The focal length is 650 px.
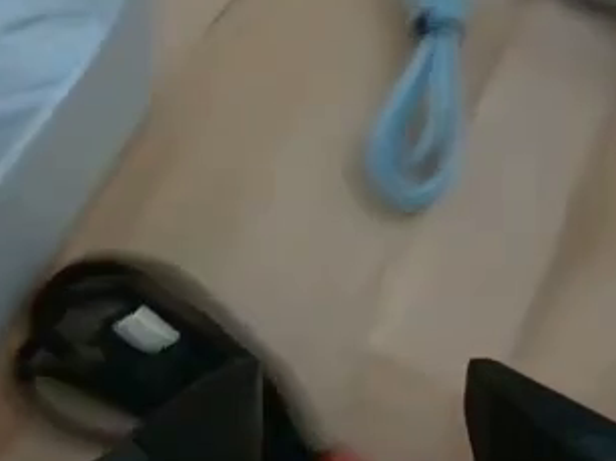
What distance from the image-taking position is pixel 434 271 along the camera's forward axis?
20.5cm

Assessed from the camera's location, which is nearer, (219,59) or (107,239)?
(107,239)

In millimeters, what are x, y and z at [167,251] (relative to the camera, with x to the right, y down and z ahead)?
(-42, 7, 193)

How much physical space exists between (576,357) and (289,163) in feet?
0.361

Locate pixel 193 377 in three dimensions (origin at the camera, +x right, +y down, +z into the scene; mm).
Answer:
(-30, 39, 167)

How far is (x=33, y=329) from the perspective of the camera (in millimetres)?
172

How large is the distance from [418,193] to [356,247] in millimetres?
28

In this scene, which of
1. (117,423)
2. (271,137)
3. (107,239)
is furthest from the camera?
(271,137)

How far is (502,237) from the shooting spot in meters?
0.213

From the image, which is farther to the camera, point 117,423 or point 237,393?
point 117,423

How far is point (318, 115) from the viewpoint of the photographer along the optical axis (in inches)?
8.61

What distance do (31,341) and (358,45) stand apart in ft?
0.474

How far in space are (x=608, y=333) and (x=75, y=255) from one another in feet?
0.551

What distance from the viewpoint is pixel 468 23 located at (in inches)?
9.58

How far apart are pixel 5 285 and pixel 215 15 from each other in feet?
0.376

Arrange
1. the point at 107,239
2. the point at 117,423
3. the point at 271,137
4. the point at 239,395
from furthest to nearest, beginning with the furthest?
the point at 271,137, the point at 107,239, the point at 117,423, the point at 239,395

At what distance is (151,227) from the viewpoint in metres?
0.195

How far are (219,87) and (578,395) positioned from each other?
0.495ft

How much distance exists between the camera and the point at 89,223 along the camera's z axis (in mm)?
193

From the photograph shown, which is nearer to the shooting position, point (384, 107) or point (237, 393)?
point (237, 393)

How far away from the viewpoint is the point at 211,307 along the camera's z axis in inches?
7.45

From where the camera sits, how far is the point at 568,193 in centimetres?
22.4

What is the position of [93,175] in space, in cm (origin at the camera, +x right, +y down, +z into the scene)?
(-6.3, -1.6, 19.2)
